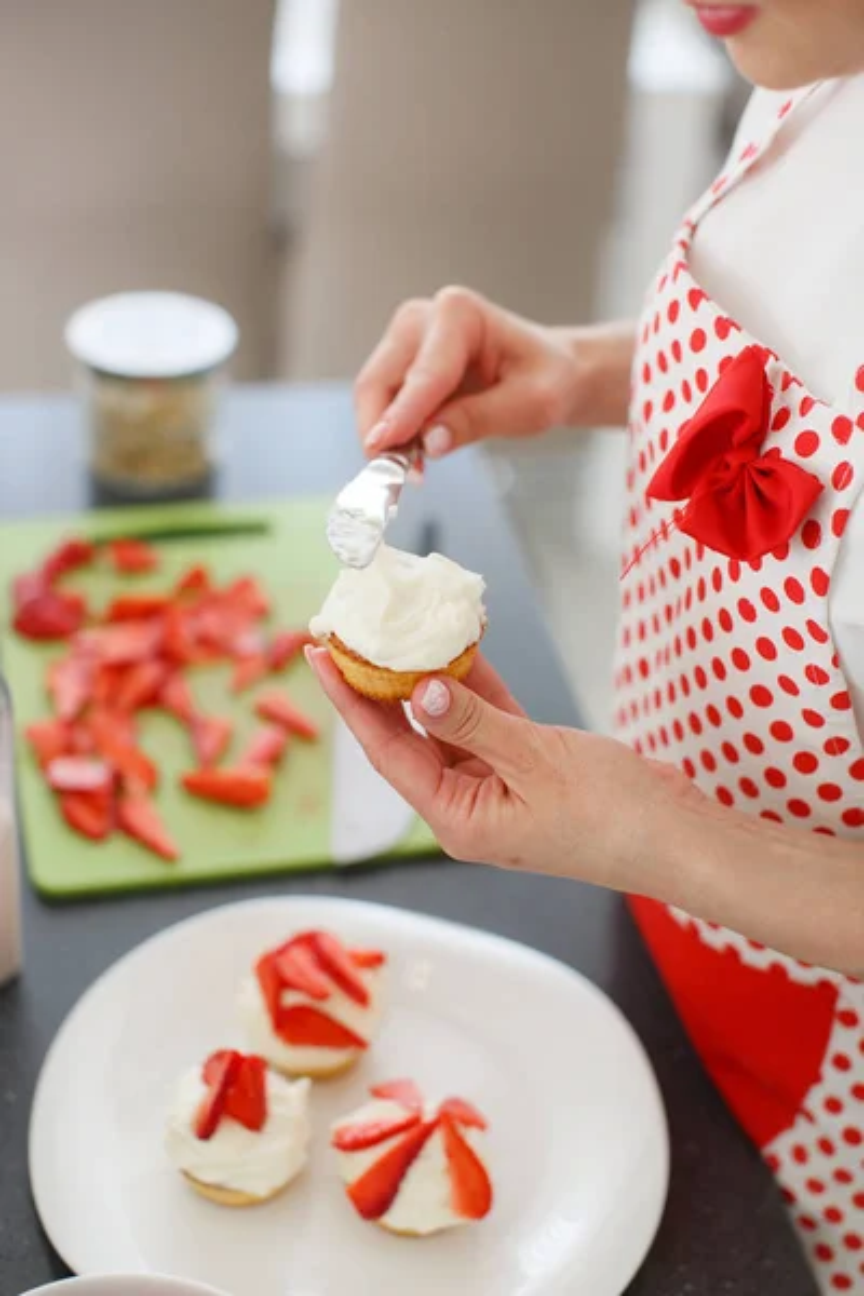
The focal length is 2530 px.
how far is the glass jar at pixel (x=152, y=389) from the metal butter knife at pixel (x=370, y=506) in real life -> 0.44 m
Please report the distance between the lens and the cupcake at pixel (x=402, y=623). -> 1.04 m
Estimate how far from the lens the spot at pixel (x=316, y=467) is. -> 1.53 m
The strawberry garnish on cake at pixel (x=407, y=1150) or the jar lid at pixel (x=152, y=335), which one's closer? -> the strawberry garnish on cake
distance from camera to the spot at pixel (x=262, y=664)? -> 1.36 m
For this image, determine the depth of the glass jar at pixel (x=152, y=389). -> 1.45 m
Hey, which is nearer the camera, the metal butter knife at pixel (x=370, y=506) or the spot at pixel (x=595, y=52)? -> the metal butter knife at pixel (x=370, y=506)
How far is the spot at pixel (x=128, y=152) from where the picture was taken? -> 2.01 m
